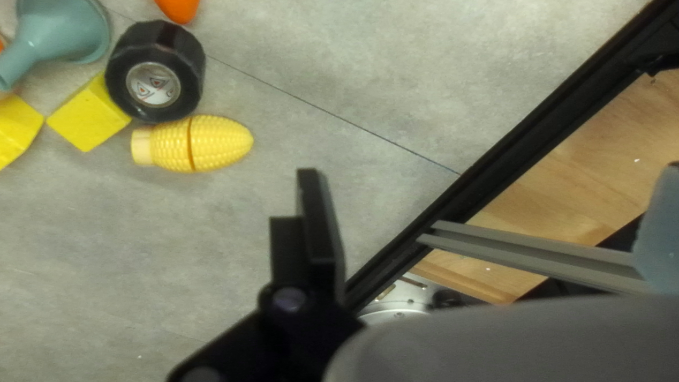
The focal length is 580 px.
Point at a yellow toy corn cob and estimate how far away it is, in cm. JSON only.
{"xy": [200, 143], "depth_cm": 36.7}
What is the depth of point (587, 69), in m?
0.351
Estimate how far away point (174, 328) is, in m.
0.580
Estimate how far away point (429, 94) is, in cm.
37.4
